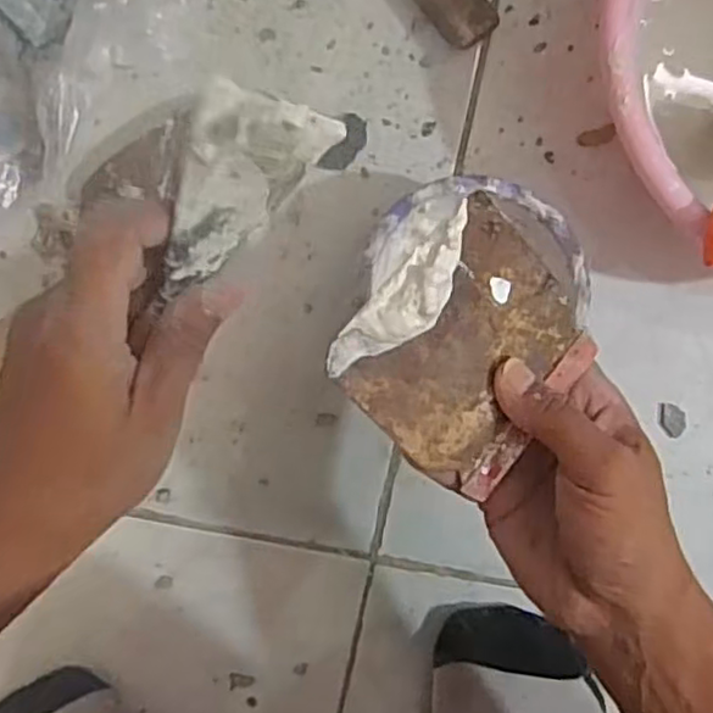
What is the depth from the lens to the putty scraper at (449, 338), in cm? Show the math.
Edge pixels: (552, 209), (386, 437)
True size parallel to the image plane ≈ 12.0 cm
Size in the image = √((552 − 386)² + (437 − 209)²) = 282 px
Focal length ≈ 800 px
Depth = focal length × true size ÷ size in the image = 800 × 12.0 ÷ 282 = 34.0 cm
